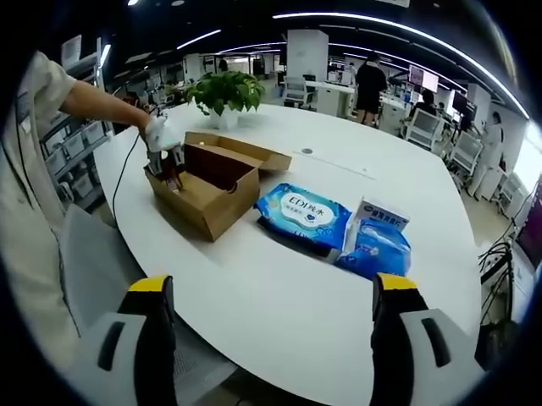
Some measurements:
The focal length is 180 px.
If you extend the line from the potted green plant through the blue wet-wipe pack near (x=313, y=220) beyond the blue wet-wipe pack, does it keep heading left or right horizontally? -> right
Which way do you tap the potted green plant, right or left in this view, to open the gap between it and the blue wet-wipe pack? -> left
With only the camera's flash lighting them and equally reflective surfaces, which should I tell someone will look brighter, the blue wet-wipe pack or the potted green plant? -> the blue wet-wipe pack
